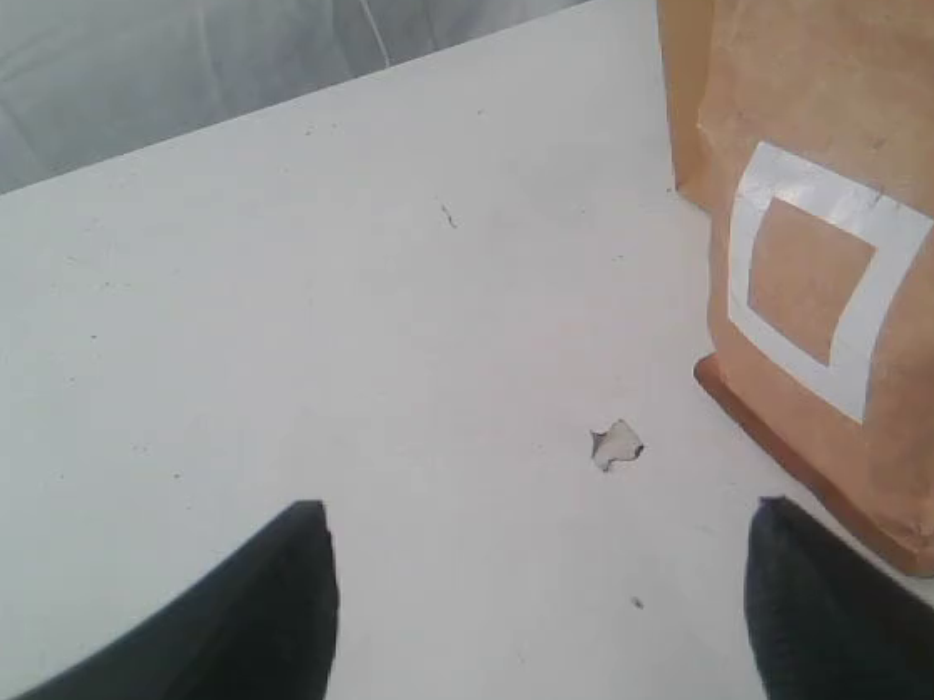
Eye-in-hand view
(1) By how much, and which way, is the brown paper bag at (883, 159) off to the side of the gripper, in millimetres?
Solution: 92 mm right
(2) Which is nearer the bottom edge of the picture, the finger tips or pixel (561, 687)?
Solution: pixel (561, 687)
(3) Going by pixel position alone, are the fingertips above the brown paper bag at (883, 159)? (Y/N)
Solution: N
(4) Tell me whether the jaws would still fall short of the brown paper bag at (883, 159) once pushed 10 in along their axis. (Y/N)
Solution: N
